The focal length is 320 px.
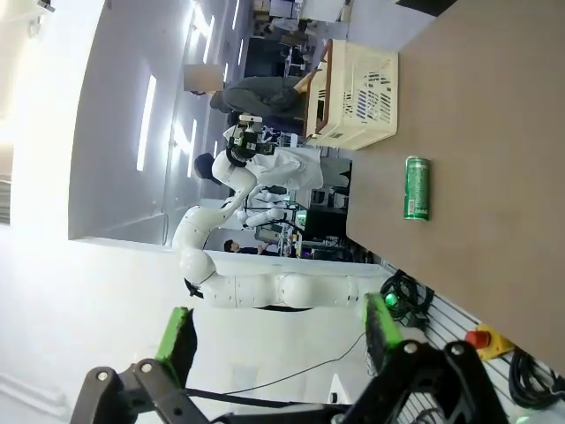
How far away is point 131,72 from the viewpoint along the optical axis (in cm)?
239.4

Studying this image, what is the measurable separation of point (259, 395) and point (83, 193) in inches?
76.58

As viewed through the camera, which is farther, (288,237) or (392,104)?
(288,237)

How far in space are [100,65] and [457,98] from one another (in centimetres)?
233.4

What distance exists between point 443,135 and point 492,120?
156 mm

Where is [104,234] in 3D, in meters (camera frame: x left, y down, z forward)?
(1.465, 0.138, 2.333)

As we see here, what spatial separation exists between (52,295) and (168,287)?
3.031ft

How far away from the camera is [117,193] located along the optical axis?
2516mm

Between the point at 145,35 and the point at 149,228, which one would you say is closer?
the point at 145,35

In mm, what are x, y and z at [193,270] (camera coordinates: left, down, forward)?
(284, 169, 980)

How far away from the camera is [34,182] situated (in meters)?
1.728

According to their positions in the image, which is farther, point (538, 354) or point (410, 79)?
point (410, 79)

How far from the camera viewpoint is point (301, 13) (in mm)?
4210

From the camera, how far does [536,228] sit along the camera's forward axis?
12.90 inches

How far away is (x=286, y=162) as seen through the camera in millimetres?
1992

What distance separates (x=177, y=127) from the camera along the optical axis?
3796 millimetres

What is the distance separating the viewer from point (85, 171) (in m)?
1.964

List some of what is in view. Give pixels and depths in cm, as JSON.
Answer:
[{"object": "can", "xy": [417, 187], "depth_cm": 61.9}, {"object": "basket", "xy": [353, 84], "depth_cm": 78.1}]
